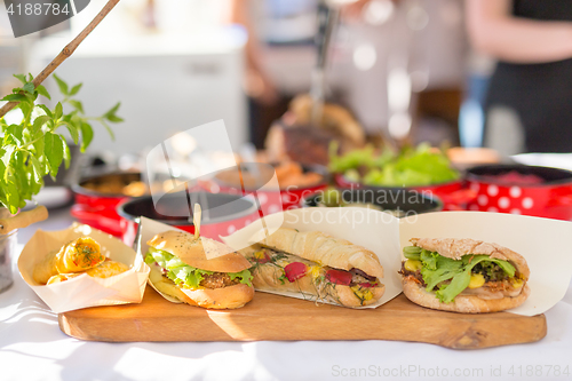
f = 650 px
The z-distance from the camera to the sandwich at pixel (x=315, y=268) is 691 mm.
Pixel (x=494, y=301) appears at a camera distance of 646 mm.
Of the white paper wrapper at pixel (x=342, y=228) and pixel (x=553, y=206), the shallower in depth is the white paper wrapper at pixel (x=342, y=228).
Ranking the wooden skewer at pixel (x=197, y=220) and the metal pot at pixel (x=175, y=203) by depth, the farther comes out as the metal pot.
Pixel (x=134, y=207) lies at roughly 791 mm from the camera.
